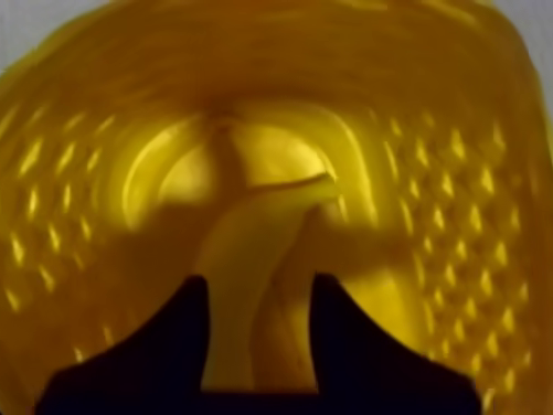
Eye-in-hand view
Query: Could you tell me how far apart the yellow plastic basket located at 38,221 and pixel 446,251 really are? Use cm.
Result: 16.9 centimetres
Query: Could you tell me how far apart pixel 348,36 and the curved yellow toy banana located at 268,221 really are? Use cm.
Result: 9.7 centimetres
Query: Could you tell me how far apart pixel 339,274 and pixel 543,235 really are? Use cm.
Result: 11.2 centimetres
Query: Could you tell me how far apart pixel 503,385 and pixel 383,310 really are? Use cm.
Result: 7.8 centimetres
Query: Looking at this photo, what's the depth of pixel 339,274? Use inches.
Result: 8.4 inches
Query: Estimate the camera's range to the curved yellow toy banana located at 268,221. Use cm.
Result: 20.6 centimetres
